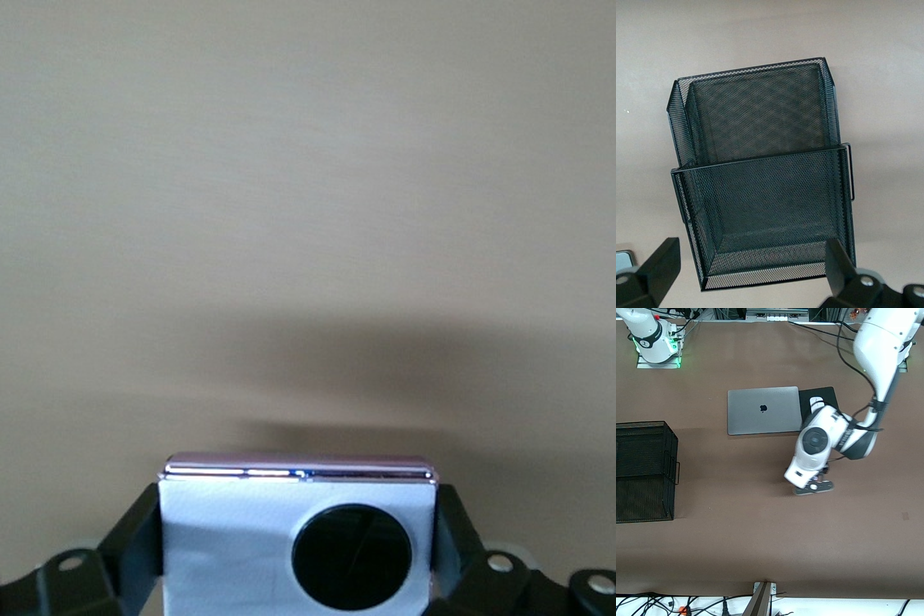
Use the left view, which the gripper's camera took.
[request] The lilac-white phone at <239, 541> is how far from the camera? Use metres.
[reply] About 0.139 metres
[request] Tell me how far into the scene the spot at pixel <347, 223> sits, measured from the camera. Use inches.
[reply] About 8.0 inches
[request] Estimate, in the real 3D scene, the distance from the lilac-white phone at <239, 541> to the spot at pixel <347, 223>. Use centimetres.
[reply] About 12.5 centimetres
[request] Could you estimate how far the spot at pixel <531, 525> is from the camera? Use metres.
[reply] About 0.210 metres
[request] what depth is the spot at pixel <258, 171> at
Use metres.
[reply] About 0.205 metres
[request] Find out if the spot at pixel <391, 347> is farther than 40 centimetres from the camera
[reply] No
